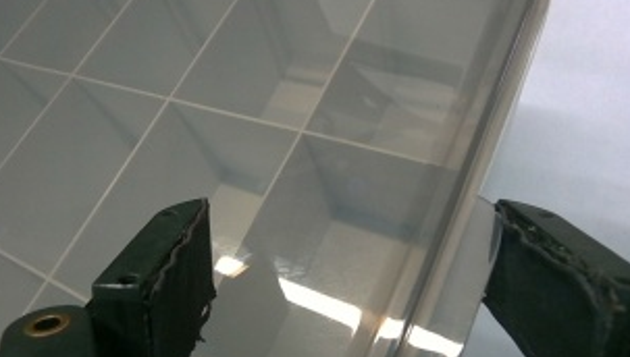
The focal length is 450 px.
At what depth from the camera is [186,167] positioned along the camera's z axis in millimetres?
188

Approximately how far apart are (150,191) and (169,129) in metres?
0.03

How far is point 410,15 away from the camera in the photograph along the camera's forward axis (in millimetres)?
183

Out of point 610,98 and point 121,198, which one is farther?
point 610,98

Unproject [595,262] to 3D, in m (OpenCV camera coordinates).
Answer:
(0.043, 0.013, 0.069)

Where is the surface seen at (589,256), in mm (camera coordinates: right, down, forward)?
(43, 12, 71)

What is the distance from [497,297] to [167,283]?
0.209ft

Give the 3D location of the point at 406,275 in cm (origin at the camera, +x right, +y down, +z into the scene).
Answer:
(2.0, 2.1, 9.8)

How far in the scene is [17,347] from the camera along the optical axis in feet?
0.19

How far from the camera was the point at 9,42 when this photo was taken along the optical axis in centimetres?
24.2

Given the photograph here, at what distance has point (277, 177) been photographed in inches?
5.77

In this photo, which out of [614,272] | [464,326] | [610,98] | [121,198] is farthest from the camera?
[610,98]

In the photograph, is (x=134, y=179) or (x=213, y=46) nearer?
(x=134, y=179)

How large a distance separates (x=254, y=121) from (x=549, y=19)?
15.6 cm

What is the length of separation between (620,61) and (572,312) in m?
0.17

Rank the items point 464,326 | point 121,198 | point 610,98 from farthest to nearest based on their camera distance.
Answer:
point 610,98, point 121,198, point 464,326

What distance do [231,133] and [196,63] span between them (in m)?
0.04

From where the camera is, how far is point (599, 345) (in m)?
0.07

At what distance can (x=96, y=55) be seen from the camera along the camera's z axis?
21.5cm

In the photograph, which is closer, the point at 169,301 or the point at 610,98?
the point at 169,301

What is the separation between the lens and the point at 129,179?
6.72 inches

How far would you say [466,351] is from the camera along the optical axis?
0.16 metres
